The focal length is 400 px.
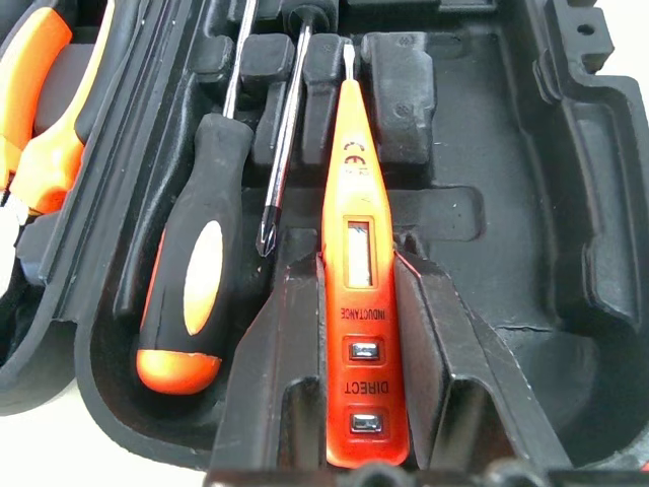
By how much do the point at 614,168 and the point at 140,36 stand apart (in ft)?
0.462

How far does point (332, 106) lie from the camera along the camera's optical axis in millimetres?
116

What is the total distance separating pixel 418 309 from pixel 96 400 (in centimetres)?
6.7

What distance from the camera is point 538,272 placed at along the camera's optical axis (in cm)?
10.3

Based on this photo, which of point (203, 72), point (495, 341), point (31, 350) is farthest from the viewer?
point (203, 72)

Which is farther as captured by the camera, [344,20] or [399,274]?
[344,20]

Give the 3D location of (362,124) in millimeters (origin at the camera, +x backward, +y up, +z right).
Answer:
(-105, 32, 10)

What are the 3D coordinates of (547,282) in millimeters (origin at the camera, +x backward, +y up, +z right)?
(-102, -10, 57)

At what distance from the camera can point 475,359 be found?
6.1 cm

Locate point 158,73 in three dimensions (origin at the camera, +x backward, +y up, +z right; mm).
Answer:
(-119, 51, -50)

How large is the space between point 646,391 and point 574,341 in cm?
2.0

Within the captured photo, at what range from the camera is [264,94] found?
0.125 metres

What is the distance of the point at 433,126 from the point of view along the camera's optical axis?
12.3 cm

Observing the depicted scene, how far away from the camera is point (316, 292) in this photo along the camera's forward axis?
0.077 m

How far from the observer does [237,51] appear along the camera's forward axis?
131 mm

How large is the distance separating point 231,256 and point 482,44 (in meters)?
0.110

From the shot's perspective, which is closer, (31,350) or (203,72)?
(31,350)

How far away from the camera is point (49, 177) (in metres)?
0.110

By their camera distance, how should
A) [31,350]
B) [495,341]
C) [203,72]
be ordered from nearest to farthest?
1. [495,341]
2. [31,350]
3. [203,72]

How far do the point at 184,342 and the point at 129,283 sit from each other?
0.023m

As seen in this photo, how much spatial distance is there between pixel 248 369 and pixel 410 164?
0.229 feet

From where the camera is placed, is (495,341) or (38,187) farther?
(38,187)

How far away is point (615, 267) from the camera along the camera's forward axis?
85 mm
